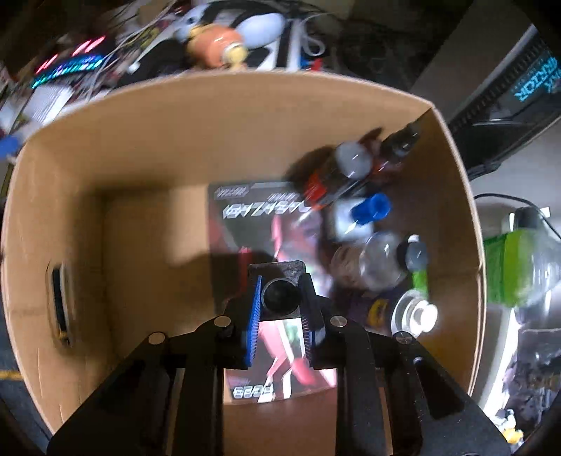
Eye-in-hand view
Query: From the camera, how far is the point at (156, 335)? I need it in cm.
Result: 6.2 cm
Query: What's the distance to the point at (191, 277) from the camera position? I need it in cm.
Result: 22.2 cm
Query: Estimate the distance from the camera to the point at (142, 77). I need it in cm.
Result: 28.3 cm
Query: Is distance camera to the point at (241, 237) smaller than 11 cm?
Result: no
